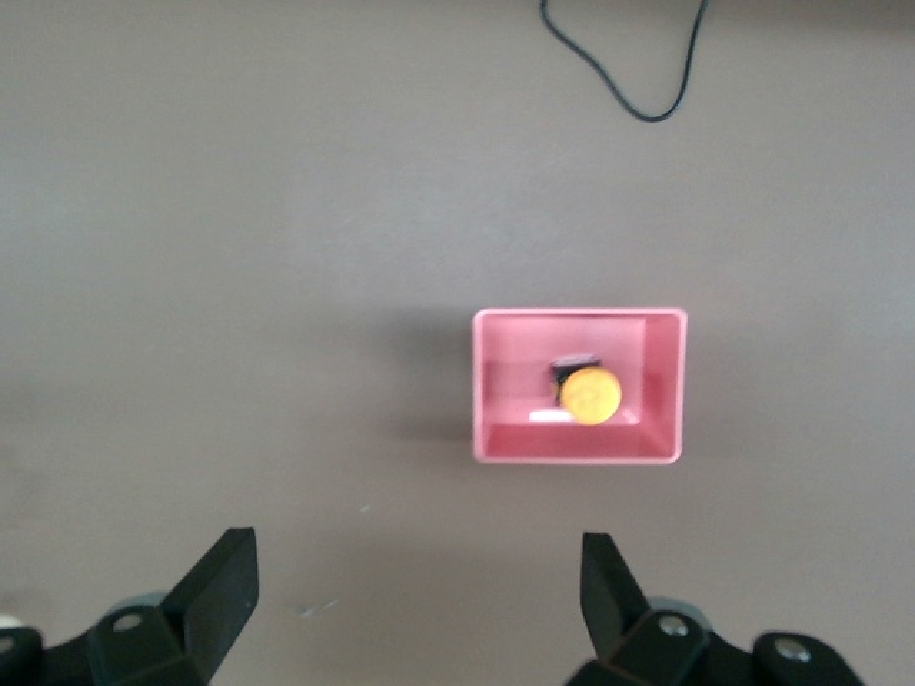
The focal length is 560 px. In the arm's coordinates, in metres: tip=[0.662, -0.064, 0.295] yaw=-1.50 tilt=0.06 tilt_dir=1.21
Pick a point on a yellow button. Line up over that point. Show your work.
Yellow button: pixel (589, 393)
Spot straight below the gripper: (464, 384)
Gap right in the image ≈ 0.087 m
Gap up in the image ≈ 0.008 m
Image right, in the arm's axes = (cos(yaw), sin(yaw)) = (cos(-1.50), sin(-1.50)) = (0.071, -0.997)
Image up, in the arm's axes = (-sin(yaw), cos(yaw)) = (0.997, 0.071)
Move = gap right × image right + gap up × image up = 0.087 × (0.071, -0.997) + 0.008 × (0.997, 0.071) = (0.014, -0.086) m
Target = tip + move = (0.662, -0.064) + (0.014, -0.086) = (0.676, -0.150) m
Distance to move = √(0.014² + (-0.086)²) = 0.087 m
Lined up to begin with (within 0.02 m)? 0.087 ≥ 0.02, so no
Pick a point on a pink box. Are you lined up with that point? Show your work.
Pink box: pixel (639, 343)
Spot straight below the gripper: (464, 384)
Gap right in the image ≈ 0.143 m
Gap up in the image ≈ 0.033 m
Image right, in the arm's axes = (cos(yaw), sin(yaw)) = (cos(-1.50), sin(-1.50)) = (0.071, -0.997)
Image up, in the arm's axes = (-sin(yaw), cos(yaw)) = (0.997, 0.071)
Move = gap right × image right + gap up × image up = 0.143 × (0.071, -0.997) + 0.033 × (0.997, 0.071) = (0.043, -0.140) m
Target = tip + move = (0.662, -0.064) + (0.043, -0.140) = (0.705, -0.204) m
Distance to move = √(0.043² + (-0.140)²) = 0.146 m
Lined up (within 0.02 m)? 0.146 ≥ 0.02, so no
